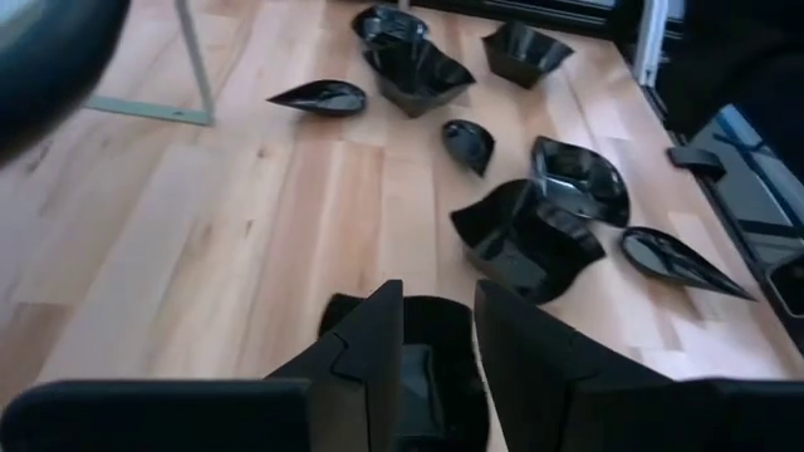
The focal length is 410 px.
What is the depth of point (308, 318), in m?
0.258
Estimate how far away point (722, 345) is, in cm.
29.5
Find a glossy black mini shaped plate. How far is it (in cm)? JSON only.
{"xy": [662, 258], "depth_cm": 32.1}
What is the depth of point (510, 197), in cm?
31.0
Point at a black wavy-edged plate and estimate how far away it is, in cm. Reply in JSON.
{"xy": [532, 245], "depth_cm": 31.7}
